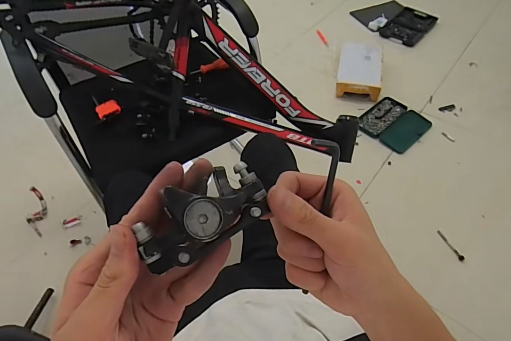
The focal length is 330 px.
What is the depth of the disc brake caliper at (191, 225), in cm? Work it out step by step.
Edge pixels: (139, 253), (259, 179)
True size ≈ 8.4 cm
Size in the image = √((259 - 139)² + (253 - 179)²) = 141 px
Distance = focal length × true size / size in the image = 330 × 8.4 / 141 = 19.7 cm
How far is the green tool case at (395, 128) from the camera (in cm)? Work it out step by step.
Edge pixels: (368, 109), (418, 140)
True size ≈ 25.1 cm
Size in the image = √((418 - 368)² + (140 - 109)²) = 59 px
Distance = focal length × true size / size in the image = 330 × 25.1 / 59 = 140.4 cm
